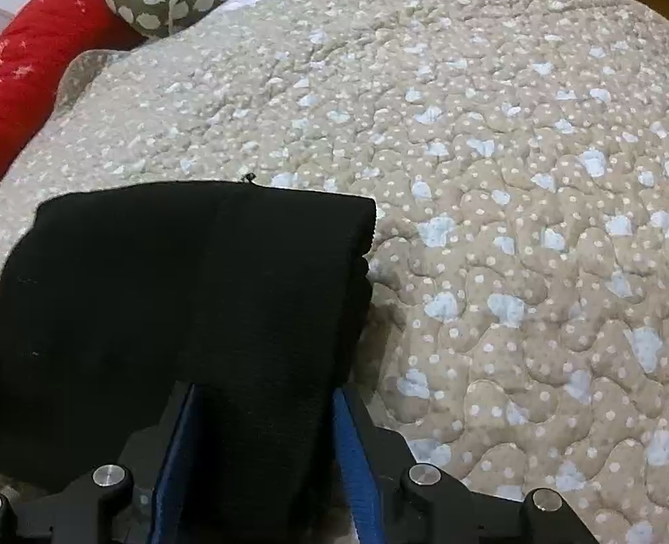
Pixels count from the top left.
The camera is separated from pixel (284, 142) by 259 mm.
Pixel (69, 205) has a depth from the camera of 178 mm.
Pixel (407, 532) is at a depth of 65 mm.
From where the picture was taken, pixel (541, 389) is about 127 mm away.
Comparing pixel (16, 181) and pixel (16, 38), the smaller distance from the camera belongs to pixel (16, 181).
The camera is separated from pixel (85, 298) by 148 mm.
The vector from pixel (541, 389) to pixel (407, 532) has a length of 84 mm.
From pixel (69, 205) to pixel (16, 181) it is 388 mm.
